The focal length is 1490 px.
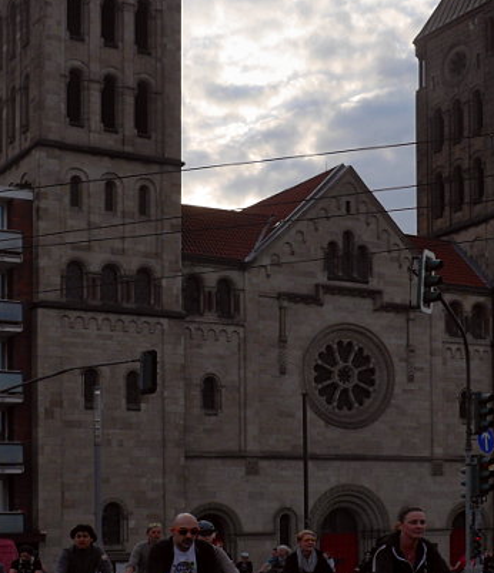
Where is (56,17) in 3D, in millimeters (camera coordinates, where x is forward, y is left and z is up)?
(53249, 6839, 9658)

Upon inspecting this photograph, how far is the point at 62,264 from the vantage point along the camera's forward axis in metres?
50.9

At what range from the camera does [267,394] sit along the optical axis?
56.0 metres

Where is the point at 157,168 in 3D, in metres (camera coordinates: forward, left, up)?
(54.37, 3.26, 4.31)

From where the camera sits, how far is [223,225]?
6017 cm

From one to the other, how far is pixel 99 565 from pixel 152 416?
116ft

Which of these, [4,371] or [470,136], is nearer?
[4,371]

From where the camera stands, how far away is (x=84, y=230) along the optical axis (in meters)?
51.9

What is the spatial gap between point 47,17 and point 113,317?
11053 mm

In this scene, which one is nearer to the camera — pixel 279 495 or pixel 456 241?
pixel 279 495

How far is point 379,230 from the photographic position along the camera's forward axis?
6107 cm

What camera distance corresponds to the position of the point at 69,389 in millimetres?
50344

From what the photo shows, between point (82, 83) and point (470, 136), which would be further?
point (470, 136)

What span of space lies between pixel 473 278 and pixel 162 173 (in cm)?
1682

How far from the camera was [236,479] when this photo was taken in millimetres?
54540

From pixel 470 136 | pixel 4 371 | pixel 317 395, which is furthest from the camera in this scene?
pixel 470 136

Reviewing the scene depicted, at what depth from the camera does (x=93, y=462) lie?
49.5m

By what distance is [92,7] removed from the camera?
178 ft

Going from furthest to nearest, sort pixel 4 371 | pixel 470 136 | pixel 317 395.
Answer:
pixel 470 136 → pixel 317 395 → pixel 4 371

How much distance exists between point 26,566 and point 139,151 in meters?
27.1

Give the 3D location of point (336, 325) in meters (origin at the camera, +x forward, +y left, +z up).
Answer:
(58.58, -3.51, -1.54)

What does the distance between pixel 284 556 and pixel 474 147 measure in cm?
5124

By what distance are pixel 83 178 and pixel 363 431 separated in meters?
15.2
